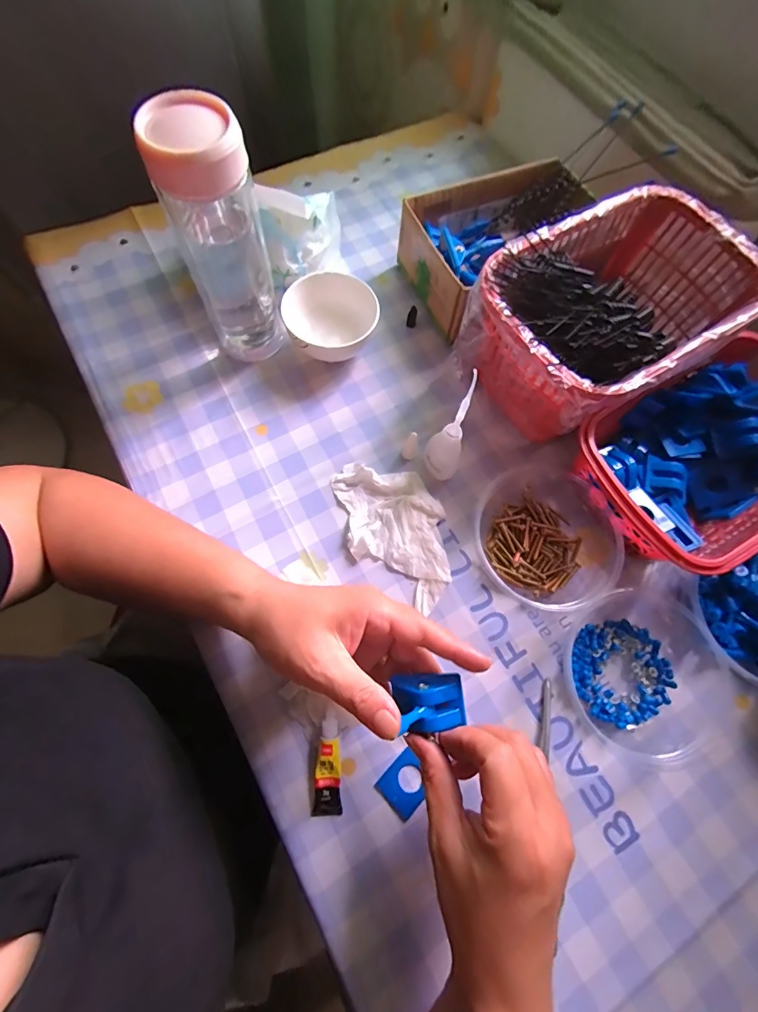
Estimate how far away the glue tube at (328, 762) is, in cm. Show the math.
Edge pixels: (327, 710), (326, 816)
Physical span ≈ 7.4 cm
Apparent span = √((327 - 326)² + (816 - 710)²) = 106 px
Focal length ≈ 410 px
Depth = focal length · physical span / apparent span = 410 · 7.4 / 106 = 28.6 cm
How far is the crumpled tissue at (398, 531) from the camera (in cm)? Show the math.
Edge pixels: (331, 481), (451, 578)
Physical span ≈ 13.2 cm
Apparent span = √((451 - 331)² + (578 - 481)²) = 154 px
Depth = focal length · physical span / apparent span = 410 · 13.2 / 154 = 35.1 cm
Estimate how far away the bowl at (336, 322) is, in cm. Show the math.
Edge pixels: (280, 314), (380, 314)
Physical span ≈ 9.7 cm
Apparent span = 380 - 280 = 100 px
Depth = focal length · physical span / apparent span = 410 · 9.7 / 100 = 39.8 cm
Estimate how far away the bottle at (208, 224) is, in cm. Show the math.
Edge pixels: (169, 89), (271, 356)
Physical span ≈ 23.3 cm
Apparent span = √((271 - 169)² + (356 - 89)²) = 286 px
Depth = focal length · physical span / apparent span = 410 · 23.3 / 286 = 33.4 cm
